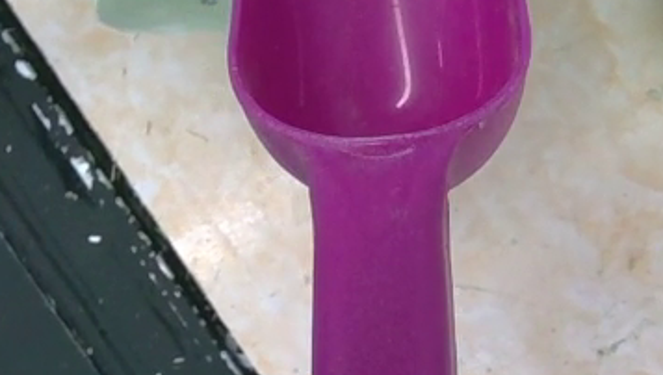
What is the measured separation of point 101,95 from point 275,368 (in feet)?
0.56

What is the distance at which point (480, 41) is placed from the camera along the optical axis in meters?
0.17

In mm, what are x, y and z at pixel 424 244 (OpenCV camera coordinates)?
(15, 9, 129)

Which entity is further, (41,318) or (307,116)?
(41,318)

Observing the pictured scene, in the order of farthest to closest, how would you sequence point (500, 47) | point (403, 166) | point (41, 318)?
point (41, 318), point (500, 47), point (403, 166)

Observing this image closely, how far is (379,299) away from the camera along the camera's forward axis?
124 millimetres

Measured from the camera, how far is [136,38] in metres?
0.45

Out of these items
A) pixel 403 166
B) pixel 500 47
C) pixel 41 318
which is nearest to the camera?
pixel 403 166

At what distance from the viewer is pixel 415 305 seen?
124 millimetres

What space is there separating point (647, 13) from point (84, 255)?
0.33 m

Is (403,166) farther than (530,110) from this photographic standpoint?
No

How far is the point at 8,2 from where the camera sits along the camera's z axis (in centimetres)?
45.5

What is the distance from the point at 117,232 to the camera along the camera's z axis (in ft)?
1.45

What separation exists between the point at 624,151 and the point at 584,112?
1.23 inches

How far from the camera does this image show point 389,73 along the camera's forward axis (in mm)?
172

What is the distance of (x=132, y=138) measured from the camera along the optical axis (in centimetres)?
44.7

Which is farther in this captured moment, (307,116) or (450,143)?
(307,116)

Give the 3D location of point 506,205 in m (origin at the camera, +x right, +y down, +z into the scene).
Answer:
(0.096, 0.010, 0.435)

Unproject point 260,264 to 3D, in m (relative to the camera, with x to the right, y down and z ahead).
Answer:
(-0.037, 0.042, 0.439)

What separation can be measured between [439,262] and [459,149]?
0.072 ft

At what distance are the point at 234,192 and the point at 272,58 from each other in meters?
0.28

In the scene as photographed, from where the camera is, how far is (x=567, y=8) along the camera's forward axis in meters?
0.44

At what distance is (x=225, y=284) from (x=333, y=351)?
32.3 cm
